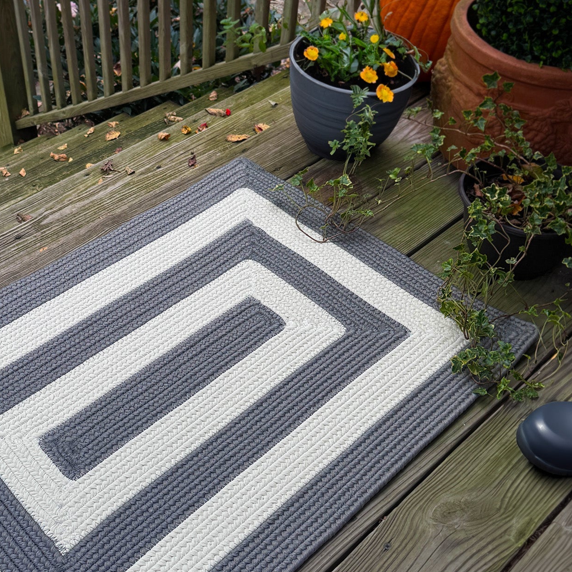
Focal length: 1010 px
Determine whether the gray ceramic planter is narrower than 0.091 m. -> no
In this picture, how far from the camera is the gray ceramic planter? -> 1.73 m
Let me know the depth of the terracotta flower pot at (534, 94). -> 1.62 m
